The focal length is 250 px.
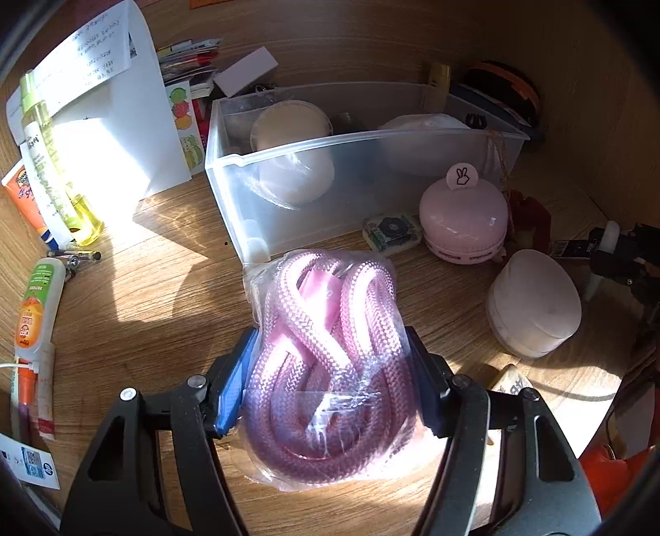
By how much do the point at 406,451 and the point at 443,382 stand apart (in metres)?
0.036

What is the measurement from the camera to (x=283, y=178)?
118mm

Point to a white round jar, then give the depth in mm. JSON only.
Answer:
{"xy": [532, 309], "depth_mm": 101}

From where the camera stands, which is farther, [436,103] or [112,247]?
[436,103]

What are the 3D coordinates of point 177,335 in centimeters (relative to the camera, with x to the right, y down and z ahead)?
(-9.1, 4.1, 12.9)

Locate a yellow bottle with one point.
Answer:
(45, 165)

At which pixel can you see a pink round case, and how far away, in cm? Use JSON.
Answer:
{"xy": [462, 223], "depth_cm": 13.1}

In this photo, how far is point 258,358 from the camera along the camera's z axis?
0.095m

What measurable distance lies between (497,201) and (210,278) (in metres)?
0.192

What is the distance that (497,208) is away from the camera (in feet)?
0.425

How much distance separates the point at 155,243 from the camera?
0.178 metres

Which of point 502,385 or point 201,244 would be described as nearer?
point 502,385

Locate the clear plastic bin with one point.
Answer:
(371, 140)

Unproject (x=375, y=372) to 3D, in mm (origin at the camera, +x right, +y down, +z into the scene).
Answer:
(18, 40, 91)

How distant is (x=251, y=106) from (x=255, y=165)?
6.25 inches

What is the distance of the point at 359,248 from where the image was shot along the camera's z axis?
0.551ft

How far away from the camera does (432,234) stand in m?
0.148

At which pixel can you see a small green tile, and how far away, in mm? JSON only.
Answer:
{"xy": [392, 231], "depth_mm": 163}

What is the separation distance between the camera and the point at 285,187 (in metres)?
0.123

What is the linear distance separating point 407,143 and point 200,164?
225 mm

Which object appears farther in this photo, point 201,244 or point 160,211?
point 160,211

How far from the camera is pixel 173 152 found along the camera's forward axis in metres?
0.208
